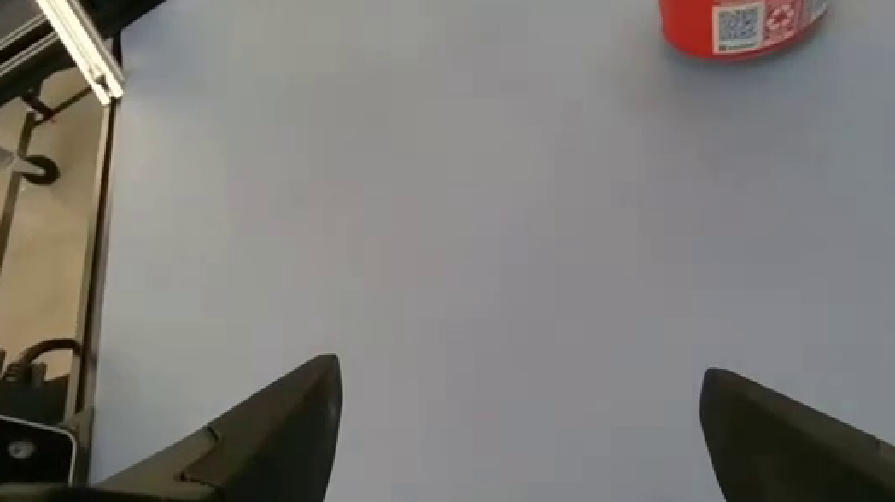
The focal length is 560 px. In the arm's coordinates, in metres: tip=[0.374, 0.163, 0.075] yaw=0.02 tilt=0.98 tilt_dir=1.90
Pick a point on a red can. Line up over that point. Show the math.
Red can: pixel (725, 24)
Going straight down, the gripper lands at: (609, 474)
Gap right in the image ≈ 0.066 m
Gap up in the image ≈ 0.157 m
Image right, in the arm's axes = (cos(yaw), sin(yaw)) = (cos(0.02), sin(0.02)) = (1.000, 0.020)
Image up, in the arm's axes = (-sin(yaw), cos(yaw)) = (-0.020, 1.000)
Move = gap right · image right + gap up · image up = 0.066 · (1.000, 0.020) + 0.157 · (-0.020, 1.000) = (0.063, 0.158) m
New position = tip + move = (0.374, 0.163) + (0.063, 0.158) = (0.437, 0.321) m
Distance to move = √(0.063² + 0.158²) = 0.170 m
Already lined up (within 0.02 m)? 0.170 ≥ 0.02, so no
